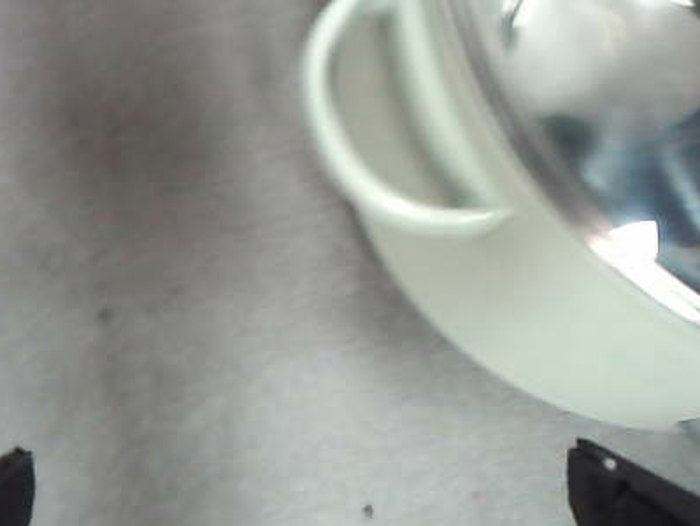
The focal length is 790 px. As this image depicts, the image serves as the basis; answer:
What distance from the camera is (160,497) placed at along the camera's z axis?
283 millimetres

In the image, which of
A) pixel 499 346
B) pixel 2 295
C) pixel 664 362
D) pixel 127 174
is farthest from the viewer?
pixel 127 174

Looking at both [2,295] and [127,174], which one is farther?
[127,174]

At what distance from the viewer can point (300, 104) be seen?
332 mm

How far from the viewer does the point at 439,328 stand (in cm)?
28.7

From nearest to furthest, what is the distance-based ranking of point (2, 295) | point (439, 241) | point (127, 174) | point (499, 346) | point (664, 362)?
point (664, 362)
point (439, 241)
point (499, 346)
point (2, 295)
point (127, 174)

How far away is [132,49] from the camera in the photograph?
32.4 cm

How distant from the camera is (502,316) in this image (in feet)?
0.810

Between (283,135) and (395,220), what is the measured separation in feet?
0.448

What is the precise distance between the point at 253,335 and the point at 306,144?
82mm

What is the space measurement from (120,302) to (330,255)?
0.276 feet

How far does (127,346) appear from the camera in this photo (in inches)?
11.58

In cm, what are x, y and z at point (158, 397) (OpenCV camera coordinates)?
(-7.1, 5.0, 29.2)

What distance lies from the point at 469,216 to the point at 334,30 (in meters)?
0.059

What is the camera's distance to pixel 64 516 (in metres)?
0.275

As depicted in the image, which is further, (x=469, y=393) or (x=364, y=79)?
(x=469, y=393)

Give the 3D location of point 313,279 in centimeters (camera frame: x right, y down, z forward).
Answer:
(-1.5, 0.7, 31.4)

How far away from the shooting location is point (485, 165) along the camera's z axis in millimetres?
201

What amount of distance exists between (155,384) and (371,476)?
89 millimetres

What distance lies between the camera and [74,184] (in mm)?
306

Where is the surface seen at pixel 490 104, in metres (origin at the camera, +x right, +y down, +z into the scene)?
(0.033, -0.037, 0.193)

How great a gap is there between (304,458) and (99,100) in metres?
0.162

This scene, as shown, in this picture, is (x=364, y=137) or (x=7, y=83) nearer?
(x=364, y=137)
